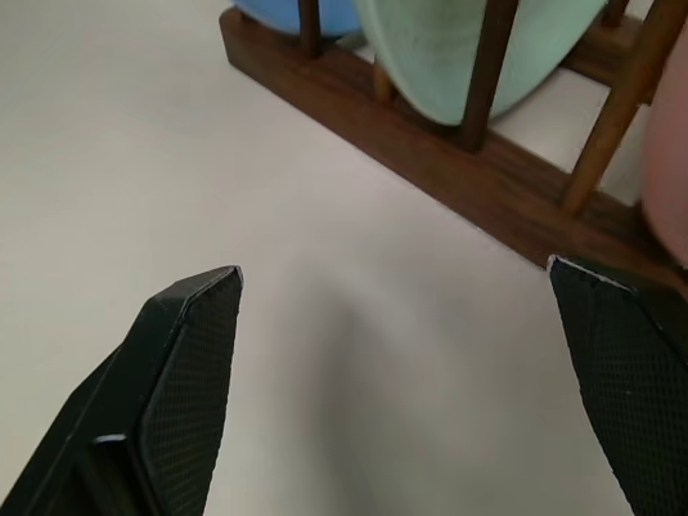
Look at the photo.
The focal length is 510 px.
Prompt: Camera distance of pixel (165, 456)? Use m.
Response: 0.06m.

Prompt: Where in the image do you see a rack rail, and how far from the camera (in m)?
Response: (455, 166), 0.17m

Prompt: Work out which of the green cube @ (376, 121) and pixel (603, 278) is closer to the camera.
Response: No green cube in this image.

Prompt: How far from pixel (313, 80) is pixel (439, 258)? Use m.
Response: 0.09m.

